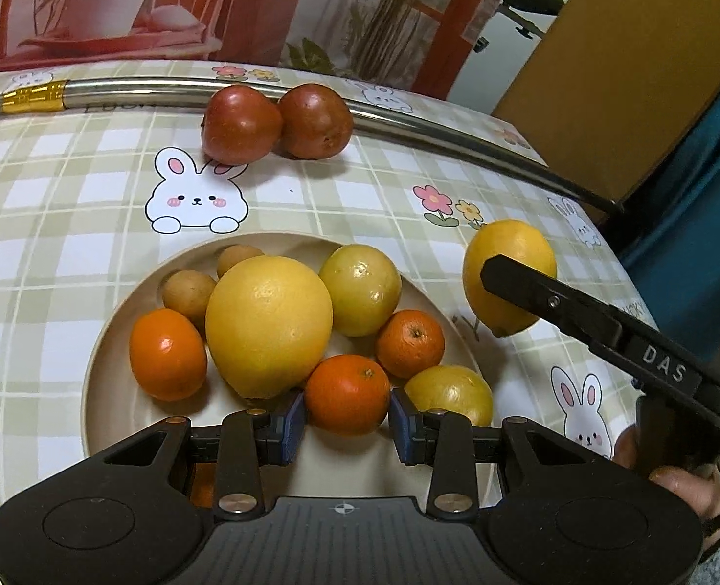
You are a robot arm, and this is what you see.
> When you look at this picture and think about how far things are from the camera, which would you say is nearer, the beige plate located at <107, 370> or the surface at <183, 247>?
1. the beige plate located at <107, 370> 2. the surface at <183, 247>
1.
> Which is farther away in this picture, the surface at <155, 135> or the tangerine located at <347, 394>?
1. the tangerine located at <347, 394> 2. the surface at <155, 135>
2.
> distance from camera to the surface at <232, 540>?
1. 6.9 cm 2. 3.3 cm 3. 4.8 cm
3.
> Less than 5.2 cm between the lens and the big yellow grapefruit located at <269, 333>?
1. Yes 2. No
2.
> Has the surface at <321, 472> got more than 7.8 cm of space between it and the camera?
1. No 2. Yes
2.
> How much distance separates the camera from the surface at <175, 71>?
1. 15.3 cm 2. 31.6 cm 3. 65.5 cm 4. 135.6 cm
2.
